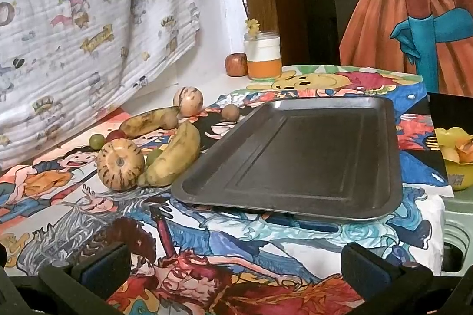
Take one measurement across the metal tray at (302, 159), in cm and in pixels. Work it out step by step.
Physical size ~ 20.9 cm
Edges: (194, 163), (399, 158)
Size in pixels = sqrt((399 - 194)**2 + (163 - 158)**2) = 205 px
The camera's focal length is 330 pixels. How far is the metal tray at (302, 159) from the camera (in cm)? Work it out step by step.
Distance = focal length * physical size / size in pixels = 330 * 20.9 / 205 = 33.6 cm
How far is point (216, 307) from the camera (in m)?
0.185
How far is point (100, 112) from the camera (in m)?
0.513
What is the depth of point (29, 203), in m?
0.327
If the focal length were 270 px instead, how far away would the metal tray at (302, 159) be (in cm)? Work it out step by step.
Distance = focal length * physical size / size in pixels = 270 * 20.9 / 205 = 27.5 cm
